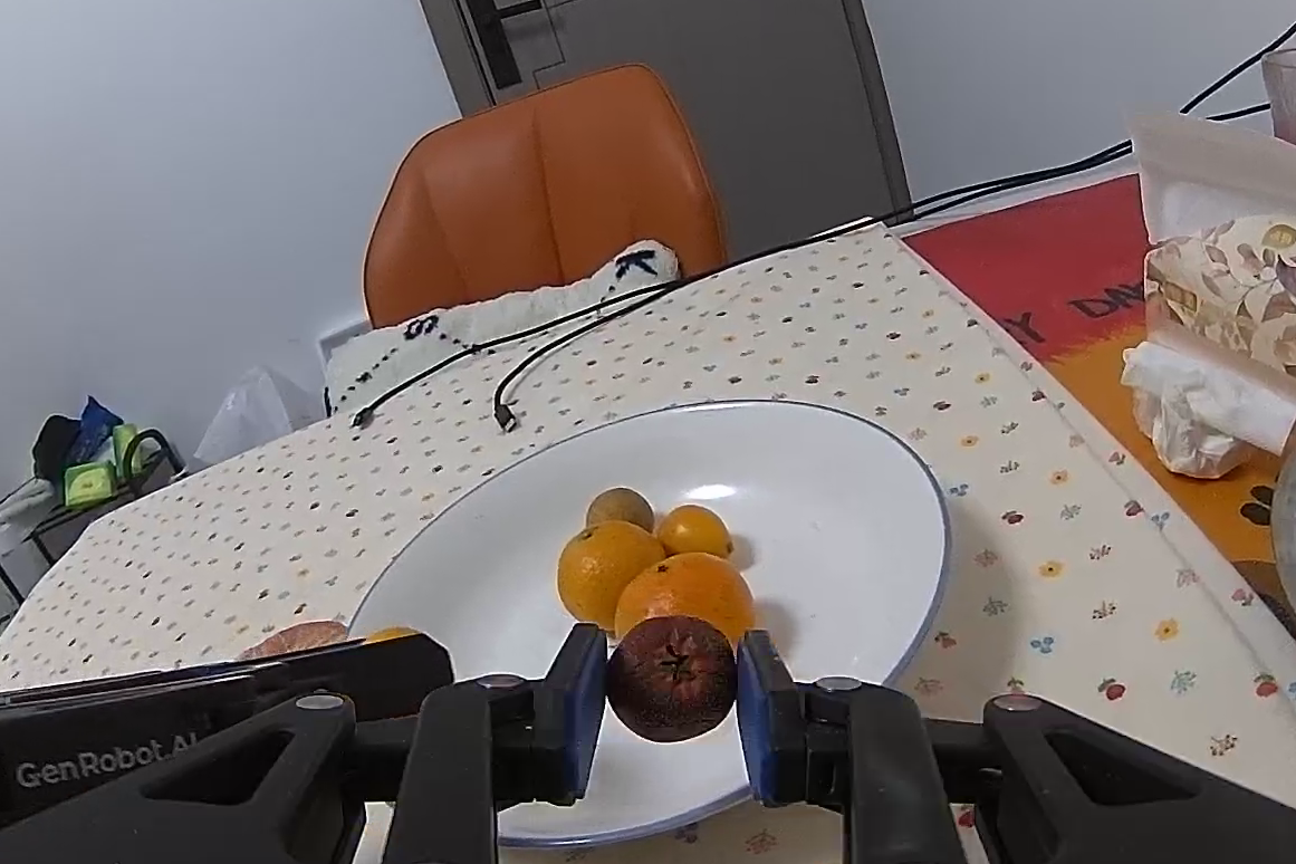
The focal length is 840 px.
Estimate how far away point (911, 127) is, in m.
1.65
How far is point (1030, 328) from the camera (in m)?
0.41
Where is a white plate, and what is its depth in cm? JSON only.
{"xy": [835, 517], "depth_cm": 28.9}
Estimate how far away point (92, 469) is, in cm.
163.6
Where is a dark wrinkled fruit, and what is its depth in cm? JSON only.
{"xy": [668, 688], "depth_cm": 12.5}
